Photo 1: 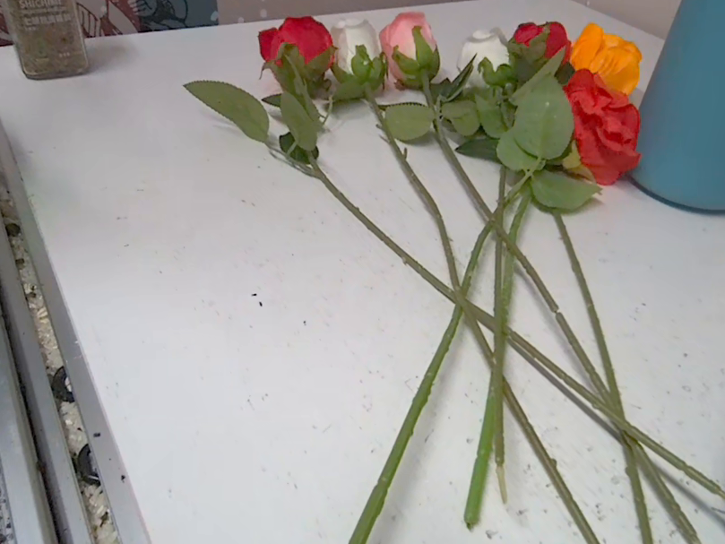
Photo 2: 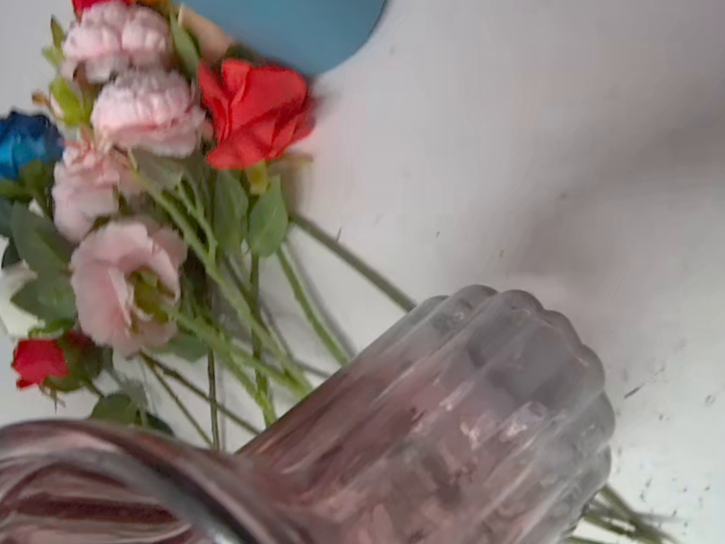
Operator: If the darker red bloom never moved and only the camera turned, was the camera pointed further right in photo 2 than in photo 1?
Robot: yes
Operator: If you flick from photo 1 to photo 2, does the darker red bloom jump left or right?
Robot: left
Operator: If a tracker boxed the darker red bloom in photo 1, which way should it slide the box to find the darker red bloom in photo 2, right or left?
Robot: left
